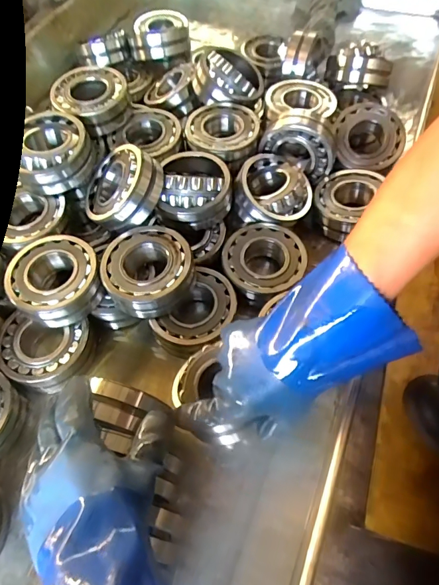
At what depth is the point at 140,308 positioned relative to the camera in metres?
0.505

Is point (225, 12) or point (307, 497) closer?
point (307, 497)

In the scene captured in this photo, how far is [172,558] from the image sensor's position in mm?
423

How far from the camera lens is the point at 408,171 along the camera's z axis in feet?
1.030

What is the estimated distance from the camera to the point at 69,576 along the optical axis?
0.255 m

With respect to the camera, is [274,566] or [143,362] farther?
[143,362]

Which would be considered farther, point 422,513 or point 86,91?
point 86,91

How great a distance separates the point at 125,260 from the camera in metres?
0.525

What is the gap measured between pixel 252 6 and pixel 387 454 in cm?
108.1

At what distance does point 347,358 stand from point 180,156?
41.2 cm

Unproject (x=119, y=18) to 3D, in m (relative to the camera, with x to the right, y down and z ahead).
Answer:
(-0.251, -0.687, 1.026)

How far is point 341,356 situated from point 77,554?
23.9 cm

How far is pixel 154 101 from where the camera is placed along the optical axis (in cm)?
76.3

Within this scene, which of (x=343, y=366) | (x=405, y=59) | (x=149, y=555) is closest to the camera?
(x=149, y=555)

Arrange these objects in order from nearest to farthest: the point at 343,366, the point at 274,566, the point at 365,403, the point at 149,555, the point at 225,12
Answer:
the point at 149,555 → the point at 343,366 → the point at 274,566 → the point at 365,403 → the point at 225,12

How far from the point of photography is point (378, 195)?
0.328 meters

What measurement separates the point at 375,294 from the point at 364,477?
14.50 inches

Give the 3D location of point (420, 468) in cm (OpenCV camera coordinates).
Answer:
(27.8, 24.4, 56.6)

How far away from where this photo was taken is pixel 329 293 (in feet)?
1.099

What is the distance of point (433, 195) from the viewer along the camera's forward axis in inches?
11.78

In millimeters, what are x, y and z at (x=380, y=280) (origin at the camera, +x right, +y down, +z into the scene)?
(128, -10, 323)

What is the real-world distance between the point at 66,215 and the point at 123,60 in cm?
44.3

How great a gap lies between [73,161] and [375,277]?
1.458ft
